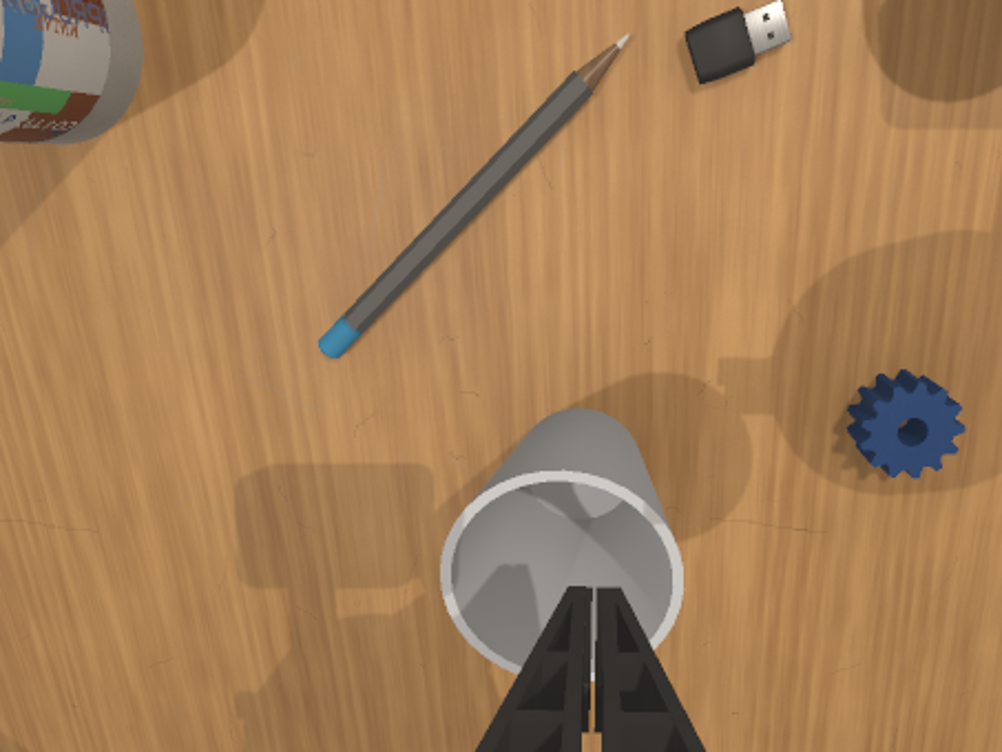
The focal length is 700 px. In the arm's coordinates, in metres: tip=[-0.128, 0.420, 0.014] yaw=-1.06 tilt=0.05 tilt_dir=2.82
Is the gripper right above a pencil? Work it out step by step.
Pencil: pixel (470, 202)
Where the gripper would land: (606, 445)
Gap right in the picture: about -0.047 m
Gap up in the picture: about 0.074 m
Picture right, in the arm's axes = (cos(yaw), sin(yaw)) = (cos(-1.06), sin(-1.06)) = (0.489, -0.872)
Picture up, in the arm's axes = (-sin(yaw), cos(yaw)) = (0.872, 0.489)
Move = gap right * picture right + gap up * picture up = -0.047 * (0.489, -0.872) + 0.074 * (0.872, 0.489) = (0.042, 0.077) m
Target = tip + move = (-0.128, 0.420) + (0.042, 0.077) = (-0.086, 0.497) m
Distance to move = sqrt(0.042^2 + 0.077^2) = 0.088 m
Lined up (within 0.02 m)? 0.088 >= 0.02, so no
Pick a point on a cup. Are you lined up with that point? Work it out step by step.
Cup: pixel (560, 538)
Where the gripper would land: (606, 445)
Gap right in the picture: about -0.016 m
Gap up in the picture: about -0.044 m
Picture right, in the arm's axes = (cos(yaw), sin(yaw)) = (cos(-1.06), sin(-1.06)) = (0.489, -0.872)
Picture up, in the arm's axes = (-sin(yaw), cos(yaw)) = (0.872, 0.489)
Move = gap right * picture right + gap up * picture up = -0.016 * (0.489, -0.872) + (-0.044) * (0.872, 0.489) = (-0.046, -0.008) m
Target = tip + move = (-0.128, 0.420) + (-0.046, -0.008) = (-0.174, 0.412) m
Distance to move = sqrt((-0.046)^2 + (-0.008)^2) = 0.047 m
Lined up (within 0.02 m)? 0.047 >= 0.02, so no
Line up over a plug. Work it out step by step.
Plug: pixel (735, 40)
Where the gripper would land: (606, 445)
Gap right in the picture: about 0.037 m
Gap up in the picture: about 0.123 m
Picture right, in the arm's axes = (cos(yaw), sin(yaw)) = (cos(-1.06), sin(-1.06)) = (0.489, -0.872)
Picture up, in the arm's axes = (-sin(yaw), cos(yaw)) = (0.872, 0.489)
Move = gap right * picture right + gap up * picture up = 0.037 * (0.489, -0.872) + 0.123 * (0.872, 0.489) = (0.125, 0.028) m
Target = tip + move = (-0.128, 0.420) + (0.125, 0.028) = (-0.003, 0.448) m
Distance to move = sqrt(0.125^2 + 0.028^2) = 0.128 m
Lined up already (within 0.02 m)? 0.128 >= 0.02, so no
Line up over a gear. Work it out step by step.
Gear: pixel (914, 434)
Where the gripper would land: (606, 445)
Gap right in the picture: about 0.109 m
Gap up in the picture: about -0.002 m
Picture right, in the arm's axes = (cos(yaw), sin(yaw)) = (cos(-1.06), sin(-1.06)) = (0.489, -0.872)
Picture up, in the arm's axes = (-sin(yaw), cos(yaw)) = (0.872, 0.489)
Move = gap right * picture right + gap up * picture up = 0.109 * (0.489, -0.872) + (-0.002) * (0.872, 0.489) = (0.052, -0.096) m
Target = tip + move = (-0.128, 0.420) + (0.052, -0.096) = (-0.076, 0.324) m
Distance to move = sqrt(0.052^2 + (-0.096)^2) = 0.109 m
Lined up already (within 0.02 m)? 0.109 >= 0.02, so no
